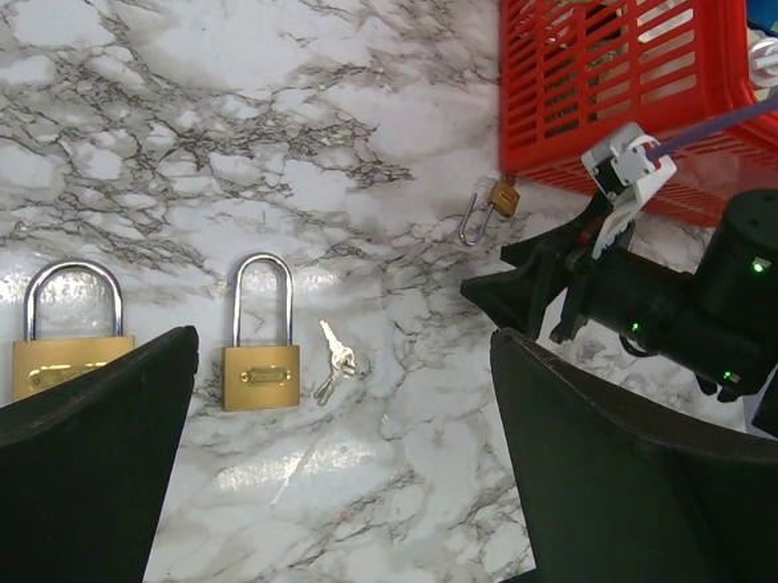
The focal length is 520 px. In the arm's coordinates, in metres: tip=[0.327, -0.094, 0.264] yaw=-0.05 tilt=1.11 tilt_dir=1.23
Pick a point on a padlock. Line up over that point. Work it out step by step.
Padlock: pixel (259, 373)
Spot straight below the gripper: (174, 345)
Gap right in the picture ≈ 0.056 m
Gap up in the picture ≈ -0.020 m
Picture right, in the arm's axes = (cos(yaw), sin(yaw)) = (cos(-0.05), sin(-0.05)) = (0.999, -0.050)
Picture up, in the arm's axes = (-sin(yaw), cos(yaw)) = (0.050, 0.999)
Move = gap right · picture right + gap up · picture up = 0.056 · (0.999, -0.050) + (-0.020) · (0.050, 0.999) = (0.055, -0.023) m
New position = tip + move = (0.327, -0.094) + (0.055, -0.023) = (0.382, -0.117) m
Length of the move = √(0.055² + (-0.023)²) = 0.060 m
Lined up before the move (within 0.02 m)? 0.060 ≥ 0.02, so no
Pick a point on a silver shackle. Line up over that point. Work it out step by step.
Silver shackle: pixel (67, 264)
Spot straight below the gripper: (174, 345)
Gap right in the picture ≈ -0.071 m
Gap up in the picture ≈ 0.050 m
Picture right, in the arm's axes = (cos(yaw), sin(yaw)) = (cos(-0.05), sin(-0.05)) = (0.999, -0.050)
Picture up, in the arm's axes = (-sin(yaw), cos(yaw)) = (0.050, 0.999)
Move = gap right · picture right + gap up · picture up = -0.071 · (0.999, -0.050) + 0.050 · (0.050, 0.999) = (-0.068, 0.053) m
New position = tip + move = (0.327, -0.094) + (-0.068, 0.053) = (0.259, -0.041) m
Length of the move = √((-0.068)² + 0.053²) = 0.086 m
Lined up before the move (within 0.02 m)? 0.086 ≥ 0.02, so no
